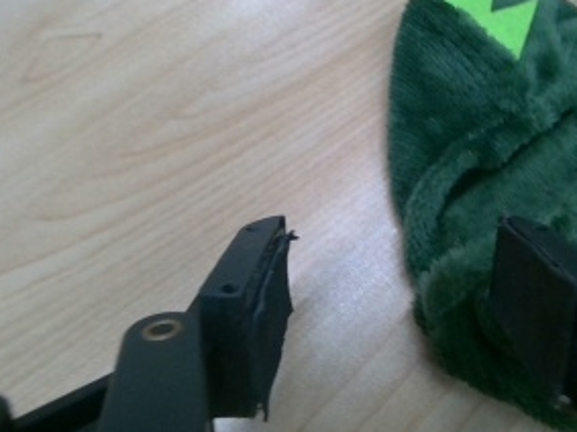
Question: Compare the depth of pixel <62, 1> and pixel <463, 135>; which is closer to the camera?
Answer: pixel <463, 135>

Question: Compare the depth of pixel <304, 115> and pixel <27, 355>; which is closer to the camera?
Answer: pixel <27, 355>

Question: Depth estimate for pixel <453, 72>, please. Report lengths in mm.
Answer: 136 millimeters

Question: Please verify whether the lens is less than 80 millimeters from pixel <294, 188>. (yes/no)
Answer: no

Question: Guess how far pixel <498, 31> is from the lens. Report lengths in mm.
Answer: 136 millimeters

Question: Any idea how far pixel <463, 135> is from pixel <453, 72>, in mm?
Answer: 22 millimeters

Question: How much is the distance from pixel <294, 188> to pixel <62, 1>, in mm?
Answer: 123 millimeters

